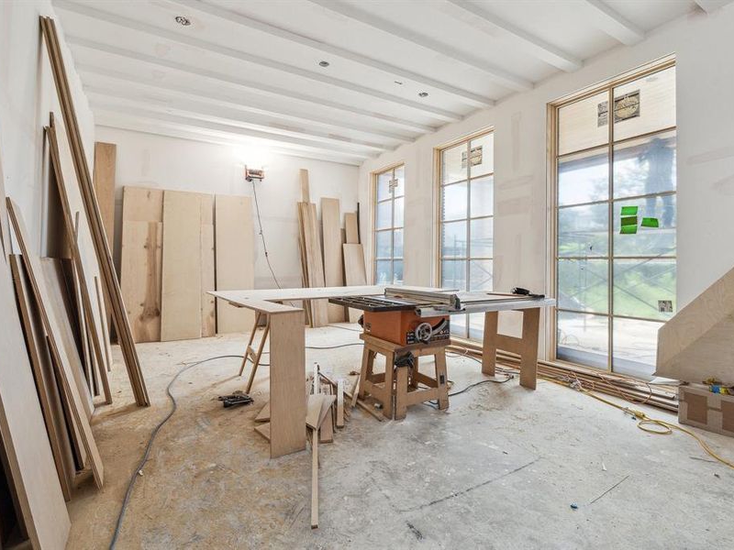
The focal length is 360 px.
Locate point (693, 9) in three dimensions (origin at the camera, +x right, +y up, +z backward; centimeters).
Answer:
(238, 194, -257)

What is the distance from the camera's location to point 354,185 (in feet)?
22.2

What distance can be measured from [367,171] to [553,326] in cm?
423

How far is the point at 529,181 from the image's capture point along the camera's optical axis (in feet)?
12.4

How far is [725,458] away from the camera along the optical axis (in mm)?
1938

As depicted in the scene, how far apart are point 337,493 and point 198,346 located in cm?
352

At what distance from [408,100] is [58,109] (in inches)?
129

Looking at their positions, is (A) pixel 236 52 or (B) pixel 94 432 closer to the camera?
(B) pixel 94 432

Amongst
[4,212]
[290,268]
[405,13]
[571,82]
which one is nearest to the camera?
[4,212]

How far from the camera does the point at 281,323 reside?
1.97m

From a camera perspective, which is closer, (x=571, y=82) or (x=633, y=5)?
(x=633, y=5)

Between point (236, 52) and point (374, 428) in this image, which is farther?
point (236, 52)

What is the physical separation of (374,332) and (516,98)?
312 centimetres

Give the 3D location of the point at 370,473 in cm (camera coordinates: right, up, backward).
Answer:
(2, -101, -183)

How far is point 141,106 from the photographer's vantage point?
4.27m

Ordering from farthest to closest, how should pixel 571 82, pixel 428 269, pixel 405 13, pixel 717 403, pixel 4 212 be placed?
pixel 428 269 > pixel 571 82 > pixel 405 13 > pixel 717 403 > pixel 4 212

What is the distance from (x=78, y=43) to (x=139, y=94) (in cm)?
102

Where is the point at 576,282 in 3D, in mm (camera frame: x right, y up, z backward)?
(2076, -76, -3510)

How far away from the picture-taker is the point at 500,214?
13.4 ft

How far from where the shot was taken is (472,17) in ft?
8.75

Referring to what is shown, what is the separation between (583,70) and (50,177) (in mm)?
4518

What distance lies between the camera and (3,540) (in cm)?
133

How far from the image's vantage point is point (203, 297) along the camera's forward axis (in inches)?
203
